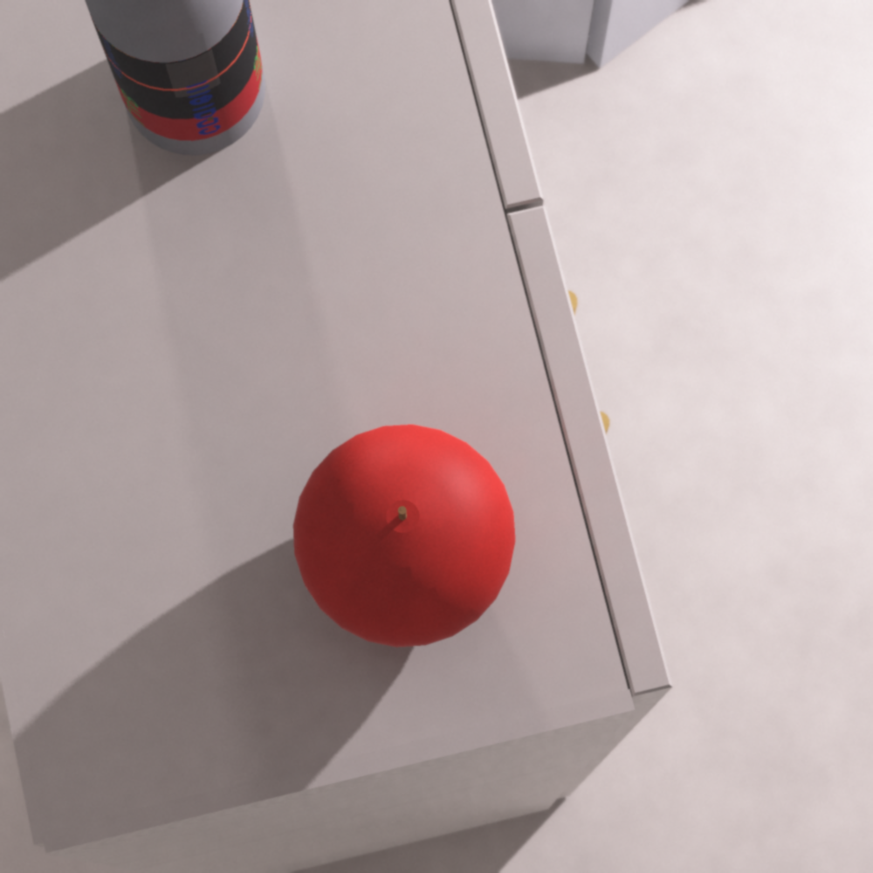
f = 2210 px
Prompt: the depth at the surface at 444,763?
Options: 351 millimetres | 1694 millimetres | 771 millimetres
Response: 771 millimetres

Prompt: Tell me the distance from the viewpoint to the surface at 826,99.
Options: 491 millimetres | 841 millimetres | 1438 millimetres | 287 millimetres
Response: 1438 millimetres

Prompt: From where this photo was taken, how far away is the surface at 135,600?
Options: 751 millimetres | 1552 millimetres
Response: 751 millimetres

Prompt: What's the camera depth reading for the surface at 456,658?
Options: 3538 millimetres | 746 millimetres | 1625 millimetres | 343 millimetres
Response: 746 millimetres

